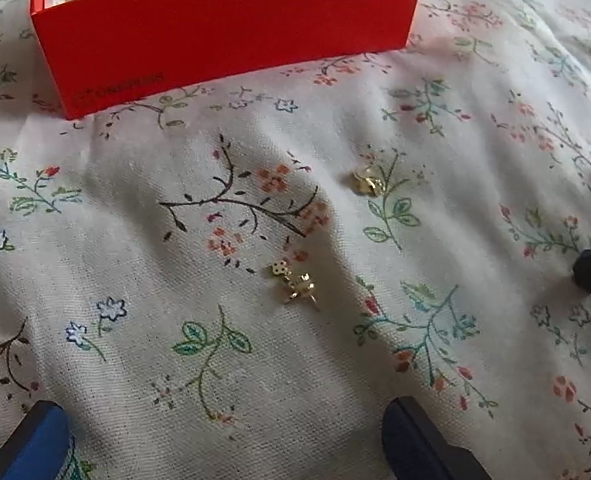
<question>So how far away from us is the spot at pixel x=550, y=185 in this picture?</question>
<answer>17.1 centimetres</answer>
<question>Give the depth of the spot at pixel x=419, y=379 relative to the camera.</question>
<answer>12.2 centimetres</answer>
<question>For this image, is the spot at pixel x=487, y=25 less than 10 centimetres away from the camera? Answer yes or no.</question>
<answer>no</answer>
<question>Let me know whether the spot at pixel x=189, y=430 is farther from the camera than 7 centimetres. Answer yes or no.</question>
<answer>yes</answer>
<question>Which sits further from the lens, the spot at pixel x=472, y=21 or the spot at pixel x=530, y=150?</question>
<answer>the spot at pixel x=472, y=21</answer>
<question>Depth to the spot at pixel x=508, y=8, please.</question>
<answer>26.2 centimetres</answer>
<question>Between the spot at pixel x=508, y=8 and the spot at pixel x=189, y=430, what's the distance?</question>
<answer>32.7 centimetres</answer>
